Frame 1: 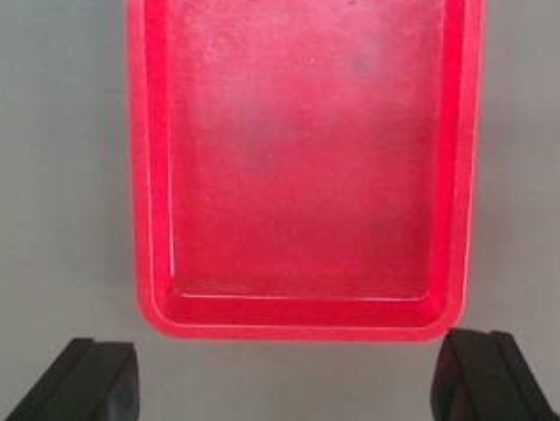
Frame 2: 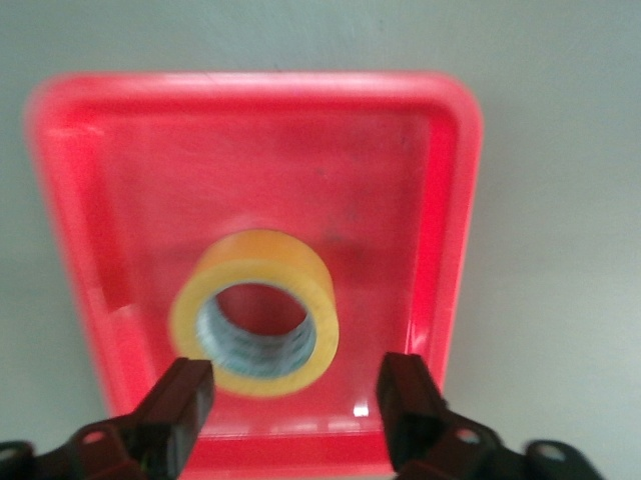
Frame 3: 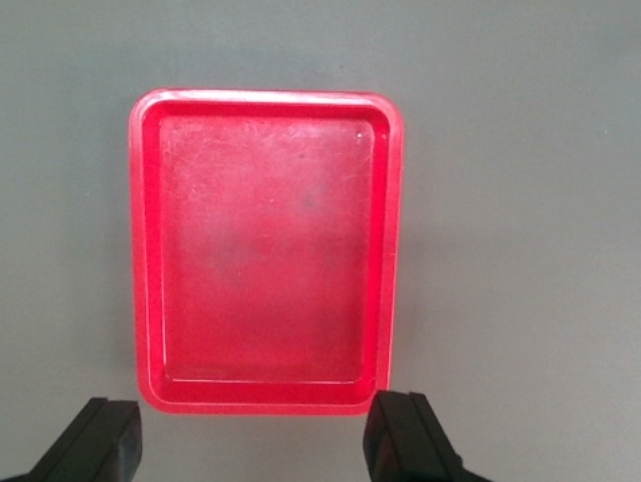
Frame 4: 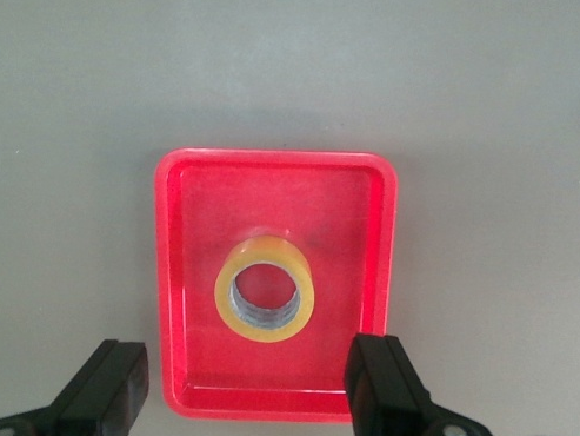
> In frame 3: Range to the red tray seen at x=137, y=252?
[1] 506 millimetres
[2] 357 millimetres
1
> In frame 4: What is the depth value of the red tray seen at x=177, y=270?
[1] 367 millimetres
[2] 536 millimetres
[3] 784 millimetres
2
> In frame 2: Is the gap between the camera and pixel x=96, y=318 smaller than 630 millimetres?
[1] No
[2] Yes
2
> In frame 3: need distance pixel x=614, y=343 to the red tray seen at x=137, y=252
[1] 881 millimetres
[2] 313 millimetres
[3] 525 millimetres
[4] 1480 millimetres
3
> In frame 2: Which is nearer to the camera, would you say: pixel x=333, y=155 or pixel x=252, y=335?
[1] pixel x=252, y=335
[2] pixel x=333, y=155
2
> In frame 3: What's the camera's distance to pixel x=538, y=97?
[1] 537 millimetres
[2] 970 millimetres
1
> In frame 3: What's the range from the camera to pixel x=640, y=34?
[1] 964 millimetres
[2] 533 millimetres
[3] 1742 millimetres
2
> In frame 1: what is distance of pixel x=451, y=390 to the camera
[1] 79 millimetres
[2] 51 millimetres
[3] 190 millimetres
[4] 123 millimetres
3
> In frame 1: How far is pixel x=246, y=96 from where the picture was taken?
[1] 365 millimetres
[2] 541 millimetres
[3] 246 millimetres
2
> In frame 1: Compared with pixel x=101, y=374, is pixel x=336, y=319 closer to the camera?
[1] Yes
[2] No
2
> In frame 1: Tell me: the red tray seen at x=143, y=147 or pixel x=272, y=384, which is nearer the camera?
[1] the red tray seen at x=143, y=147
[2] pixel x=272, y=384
1
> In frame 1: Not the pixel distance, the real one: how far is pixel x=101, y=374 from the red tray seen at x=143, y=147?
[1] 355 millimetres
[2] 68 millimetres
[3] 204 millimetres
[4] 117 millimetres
1
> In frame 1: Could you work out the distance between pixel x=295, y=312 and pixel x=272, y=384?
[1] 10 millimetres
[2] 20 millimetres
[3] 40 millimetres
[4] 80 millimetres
4
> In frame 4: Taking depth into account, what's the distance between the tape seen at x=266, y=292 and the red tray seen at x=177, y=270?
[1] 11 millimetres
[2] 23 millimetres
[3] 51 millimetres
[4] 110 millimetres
4
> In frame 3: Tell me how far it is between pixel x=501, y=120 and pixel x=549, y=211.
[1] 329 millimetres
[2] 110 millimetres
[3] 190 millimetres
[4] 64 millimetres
2
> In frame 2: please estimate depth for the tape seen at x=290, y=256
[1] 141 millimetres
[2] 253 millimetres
2
